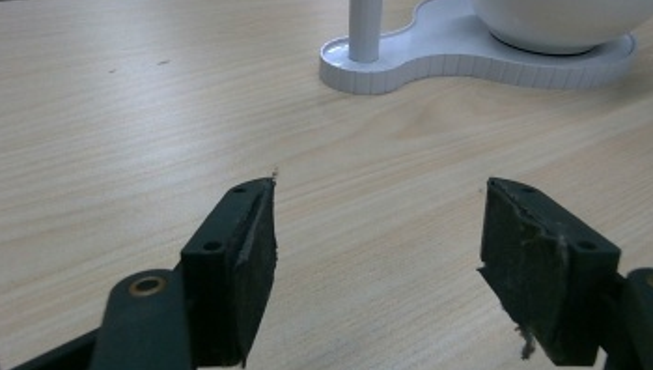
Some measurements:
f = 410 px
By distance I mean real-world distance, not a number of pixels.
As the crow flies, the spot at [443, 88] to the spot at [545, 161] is 84 millimetres.
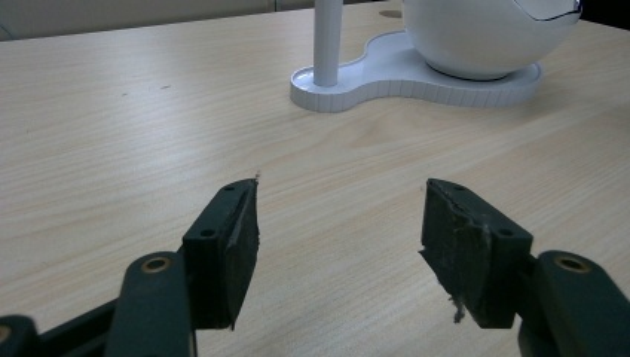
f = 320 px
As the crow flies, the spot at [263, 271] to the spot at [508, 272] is 99 millimetres.
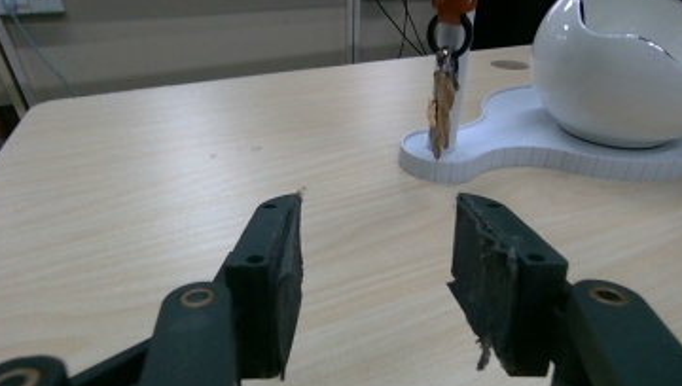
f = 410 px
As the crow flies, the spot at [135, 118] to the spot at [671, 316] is 405 millimetres.
